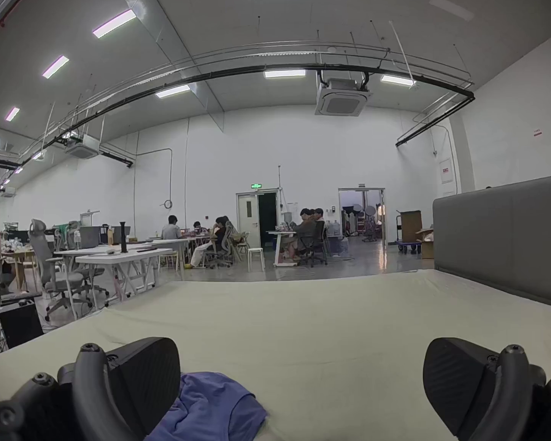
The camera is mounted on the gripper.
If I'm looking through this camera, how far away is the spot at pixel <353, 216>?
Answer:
7.24 m
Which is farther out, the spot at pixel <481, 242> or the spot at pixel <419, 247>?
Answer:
the spot at pixel <419, 247>
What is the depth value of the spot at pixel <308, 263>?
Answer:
4.75 m
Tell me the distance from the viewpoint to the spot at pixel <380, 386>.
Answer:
0.33 m
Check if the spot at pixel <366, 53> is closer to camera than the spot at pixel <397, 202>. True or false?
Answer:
true
